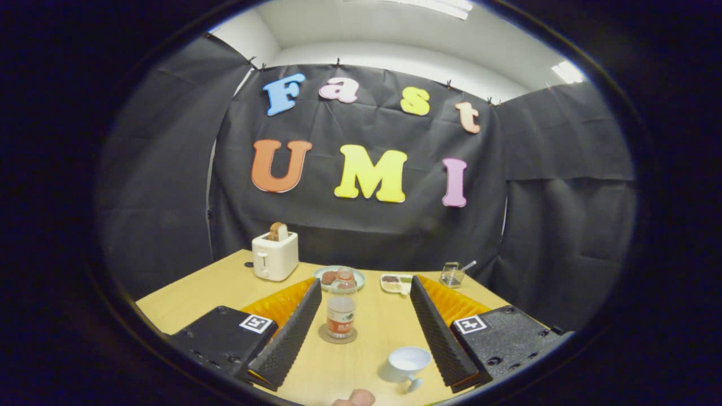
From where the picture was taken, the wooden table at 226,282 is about 43 cm away.
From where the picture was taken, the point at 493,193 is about 99 cm away.
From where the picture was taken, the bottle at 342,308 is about 31 cm away.
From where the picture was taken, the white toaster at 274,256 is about 52 cm away.
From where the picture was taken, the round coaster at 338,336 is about 32 cm away.
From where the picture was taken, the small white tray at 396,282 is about 66 cm away.
